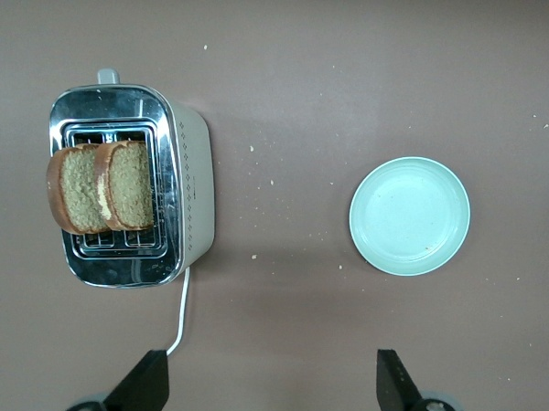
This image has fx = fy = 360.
Which side of the image is free of the toaster, right or left?
Right.

Which edge of the photo, left or right, is the toaster farther from?
Right.

